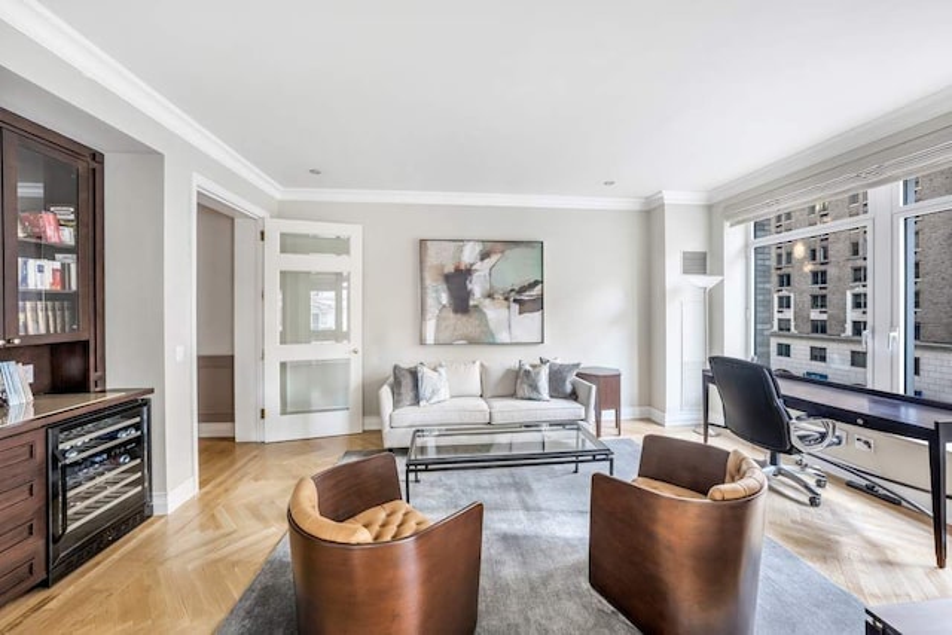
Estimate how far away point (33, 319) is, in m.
2.137
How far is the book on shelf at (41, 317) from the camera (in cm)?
219.1
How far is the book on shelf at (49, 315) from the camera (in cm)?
225.2
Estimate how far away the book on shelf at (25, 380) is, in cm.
214.4
